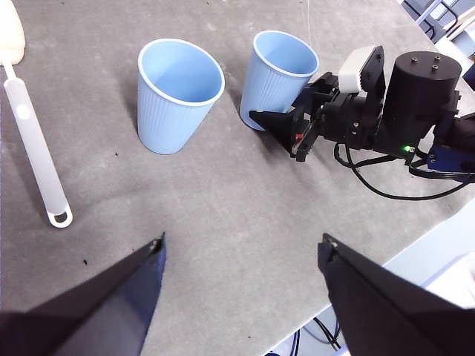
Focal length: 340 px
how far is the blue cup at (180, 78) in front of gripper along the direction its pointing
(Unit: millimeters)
271 mm.
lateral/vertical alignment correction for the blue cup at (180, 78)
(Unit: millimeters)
I'd say 68 mm to the left and 45 mm up.
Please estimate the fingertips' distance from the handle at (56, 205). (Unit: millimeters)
I estimate 248 mm.
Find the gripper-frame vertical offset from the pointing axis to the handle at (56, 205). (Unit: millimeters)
For the arm to point straight at the handle at (56, 205), its up/down shift in the gripper's own frame is 61 mm down.
